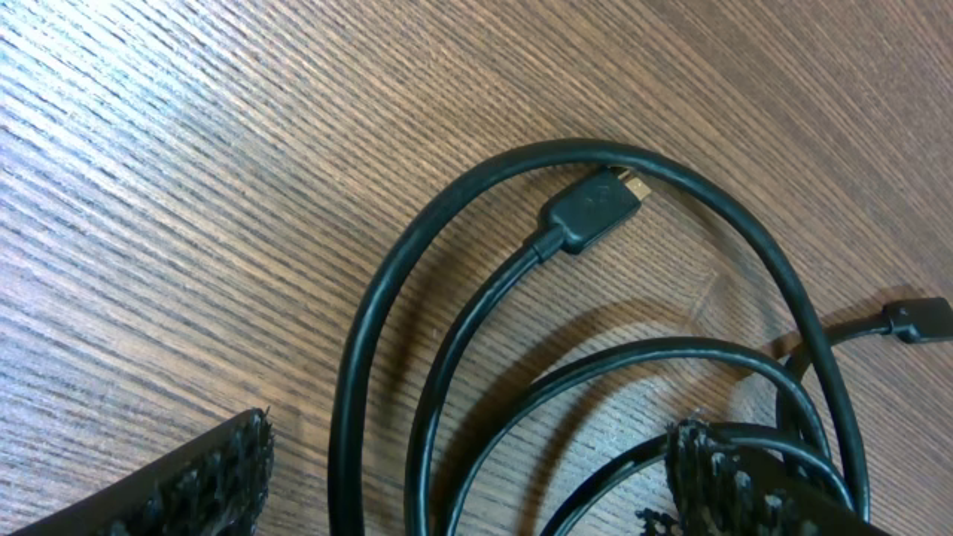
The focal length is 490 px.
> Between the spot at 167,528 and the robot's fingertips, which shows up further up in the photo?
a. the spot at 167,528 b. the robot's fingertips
b.
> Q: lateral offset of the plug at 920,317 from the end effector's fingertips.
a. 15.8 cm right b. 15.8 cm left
a.
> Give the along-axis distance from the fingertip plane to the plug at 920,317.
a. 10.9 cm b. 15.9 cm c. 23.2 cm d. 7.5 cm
d.
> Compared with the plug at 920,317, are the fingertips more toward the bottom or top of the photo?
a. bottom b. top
a.
